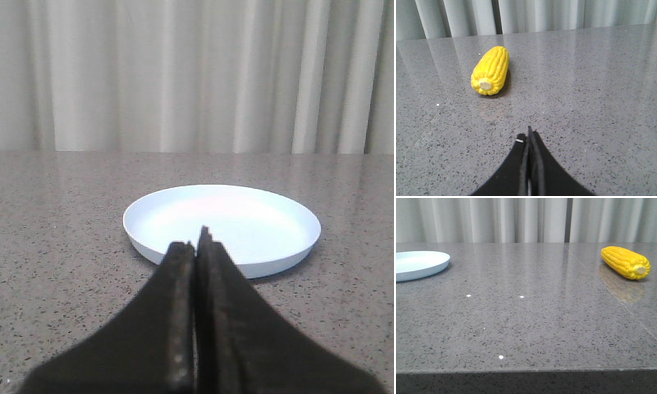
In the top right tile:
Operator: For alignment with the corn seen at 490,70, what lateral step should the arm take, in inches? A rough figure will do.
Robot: Left: 2 in
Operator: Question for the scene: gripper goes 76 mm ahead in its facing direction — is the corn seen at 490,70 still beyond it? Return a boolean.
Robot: True
